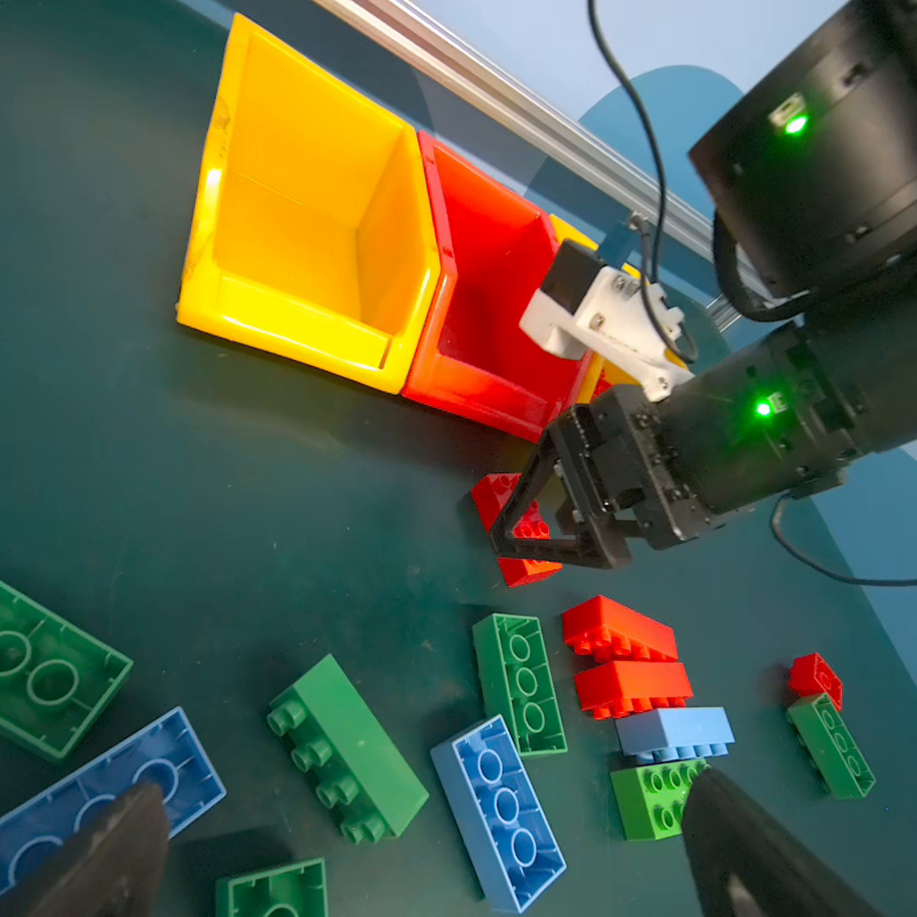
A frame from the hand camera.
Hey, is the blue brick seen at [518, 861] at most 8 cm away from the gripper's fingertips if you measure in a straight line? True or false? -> False.
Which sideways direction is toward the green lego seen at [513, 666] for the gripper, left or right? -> right
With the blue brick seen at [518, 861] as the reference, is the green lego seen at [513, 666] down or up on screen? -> up
